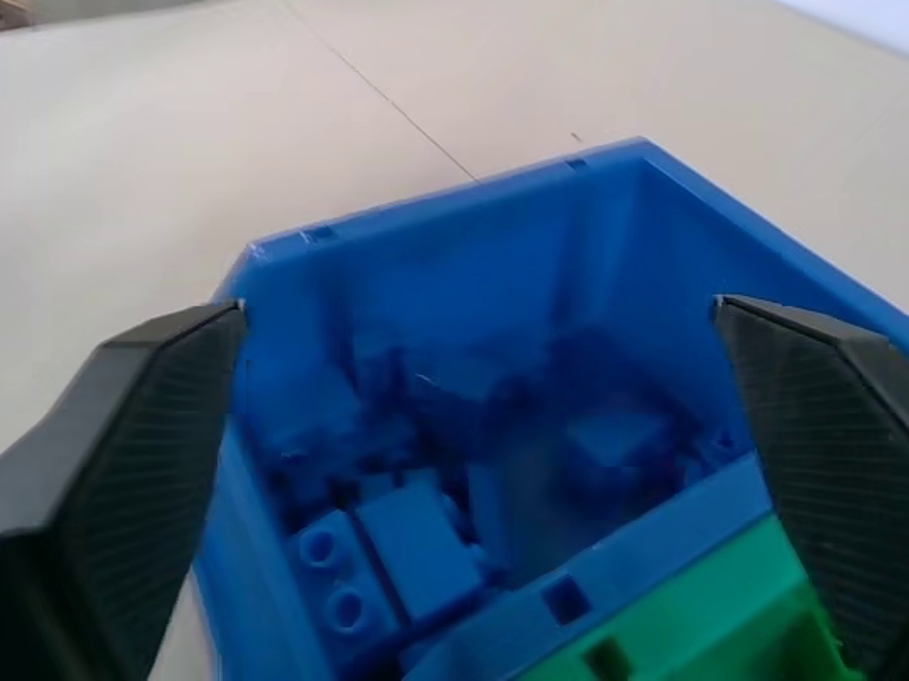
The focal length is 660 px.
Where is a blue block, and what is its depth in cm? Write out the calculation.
Location: (432, 571)
Opposite edges: (392, 492), (452, 610)
Size in pixels = sqrt((452 - 392)^2 + (610 - 492)^2) = 132 px
Actual size: about 3.2 cm
Distance from the camera = focal length * actual size / size in pixels = 660 * 3.2 / 132 = 16.0 cm
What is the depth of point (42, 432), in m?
0.060
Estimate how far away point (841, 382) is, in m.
0.071
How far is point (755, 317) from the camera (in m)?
0.091
